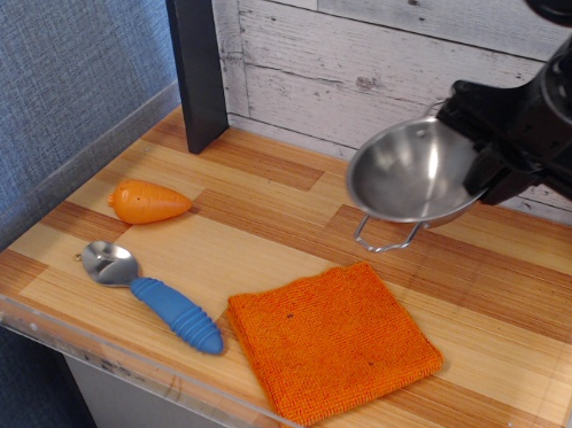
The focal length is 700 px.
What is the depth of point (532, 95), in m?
0.364
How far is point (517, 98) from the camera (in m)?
0.382
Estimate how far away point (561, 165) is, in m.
0.376
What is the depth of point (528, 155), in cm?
37.5
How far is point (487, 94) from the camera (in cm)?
37.8
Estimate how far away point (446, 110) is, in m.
0.390
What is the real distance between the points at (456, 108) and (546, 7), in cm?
15.7
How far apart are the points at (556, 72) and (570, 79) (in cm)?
1.1
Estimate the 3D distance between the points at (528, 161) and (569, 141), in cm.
4.1
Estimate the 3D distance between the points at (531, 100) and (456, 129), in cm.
5.1
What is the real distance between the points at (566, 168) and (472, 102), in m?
0.062
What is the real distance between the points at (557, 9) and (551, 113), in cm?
11.5
